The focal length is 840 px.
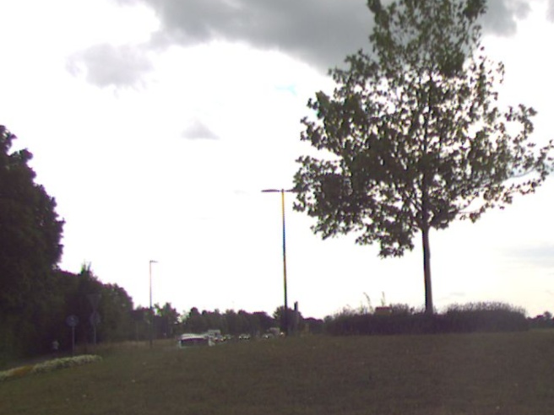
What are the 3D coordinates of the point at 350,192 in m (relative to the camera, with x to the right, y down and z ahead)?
(1.52, -0.29, 17.15)

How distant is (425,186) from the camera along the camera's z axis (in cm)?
1631

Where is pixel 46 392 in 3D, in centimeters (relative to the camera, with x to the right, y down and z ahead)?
(-334, 265, 1269)

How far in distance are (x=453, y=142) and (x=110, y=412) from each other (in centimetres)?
842

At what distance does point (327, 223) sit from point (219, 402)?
8349 mm

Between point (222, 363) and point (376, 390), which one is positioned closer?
point (376, 390)

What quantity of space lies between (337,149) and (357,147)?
58cm

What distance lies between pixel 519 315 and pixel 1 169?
38.5 metres

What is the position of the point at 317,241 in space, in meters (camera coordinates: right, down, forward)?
(0.91, 0.73, 18.35)

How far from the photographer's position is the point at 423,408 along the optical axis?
9367mm

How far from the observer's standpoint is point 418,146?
709 inches

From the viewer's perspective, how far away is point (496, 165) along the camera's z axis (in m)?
18.1

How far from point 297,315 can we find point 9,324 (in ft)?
109

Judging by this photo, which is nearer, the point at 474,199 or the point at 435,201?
the point at 435,201

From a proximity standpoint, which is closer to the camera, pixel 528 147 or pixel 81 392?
pixel 81 392

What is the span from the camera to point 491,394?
33.3ft

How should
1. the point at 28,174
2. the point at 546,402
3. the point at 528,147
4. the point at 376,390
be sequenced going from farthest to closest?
the point at 28,174 → the point at 528,147 → the point at 376,390 → the point at 546,402

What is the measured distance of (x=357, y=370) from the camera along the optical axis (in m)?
11.8

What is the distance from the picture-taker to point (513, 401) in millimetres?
9635

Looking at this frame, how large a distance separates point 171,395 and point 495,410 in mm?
4150

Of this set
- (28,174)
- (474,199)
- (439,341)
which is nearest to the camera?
(439,341)

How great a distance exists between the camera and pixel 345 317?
16.9m

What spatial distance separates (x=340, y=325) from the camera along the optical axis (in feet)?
55.5
